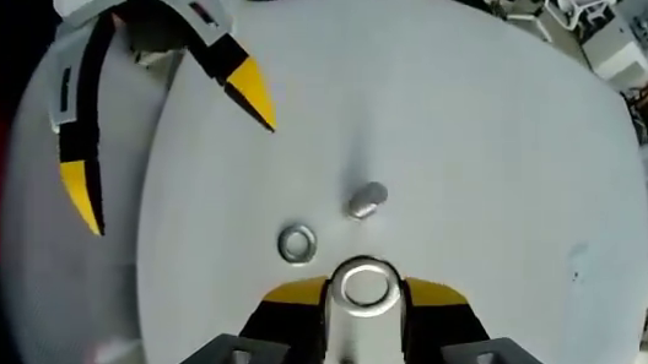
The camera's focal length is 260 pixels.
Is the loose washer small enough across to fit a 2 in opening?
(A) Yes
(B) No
A
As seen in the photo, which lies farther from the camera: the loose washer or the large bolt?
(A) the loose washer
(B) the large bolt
A
